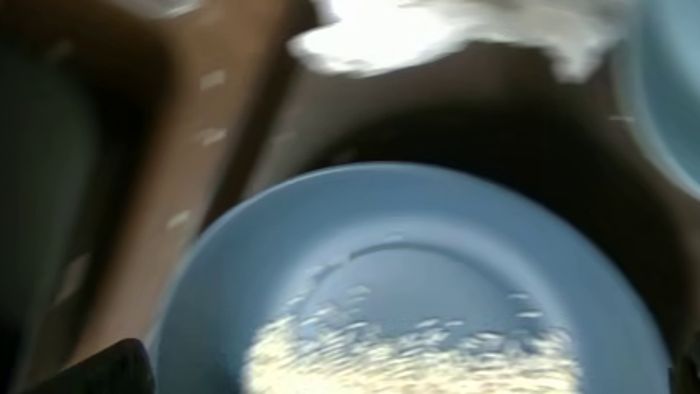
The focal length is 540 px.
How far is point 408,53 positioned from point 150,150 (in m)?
0.134

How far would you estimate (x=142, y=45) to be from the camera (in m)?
0.256

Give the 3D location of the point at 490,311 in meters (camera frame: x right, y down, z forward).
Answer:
(0.063, 0.051, 0.234)

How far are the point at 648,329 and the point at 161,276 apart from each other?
22.4cm

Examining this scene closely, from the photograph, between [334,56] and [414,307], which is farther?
[414,307]

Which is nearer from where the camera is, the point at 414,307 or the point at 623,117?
the point at 623,117

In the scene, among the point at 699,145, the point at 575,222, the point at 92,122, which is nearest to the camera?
the point at 699,145

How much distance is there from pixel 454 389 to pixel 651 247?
109mm

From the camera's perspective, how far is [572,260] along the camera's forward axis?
214mm

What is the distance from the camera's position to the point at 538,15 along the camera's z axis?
19.5 centimetres

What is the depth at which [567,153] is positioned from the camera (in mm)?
214

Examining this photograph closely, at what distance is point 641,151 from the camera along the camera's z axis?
206 millimetres

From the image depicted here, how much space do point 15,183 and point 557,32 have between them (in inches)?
10.53

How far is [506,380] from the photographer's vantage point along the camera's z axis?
0.237 meters

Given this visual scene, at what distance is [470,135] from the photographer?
223 millimetres

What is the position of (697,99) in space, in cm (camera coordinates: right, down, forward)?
(13.7, -3.9, 19.5)

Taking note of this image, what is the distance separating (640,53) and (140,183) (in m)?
0.229

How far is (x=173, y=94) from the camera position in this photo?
256 millimetres

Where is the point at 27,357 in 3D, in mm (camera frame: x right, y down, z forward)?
(-146, 73, 260)

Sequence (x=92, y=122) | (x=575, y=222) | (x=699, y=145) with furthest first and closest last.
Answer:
(x=92, y=122)
(x=575, y=222)
(x=699, y=145)

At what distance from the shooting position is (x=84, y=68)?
0.265m

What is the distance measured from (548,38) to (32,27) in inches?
9.40

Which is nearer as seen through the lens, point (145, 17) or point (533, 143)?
point (533, 143)
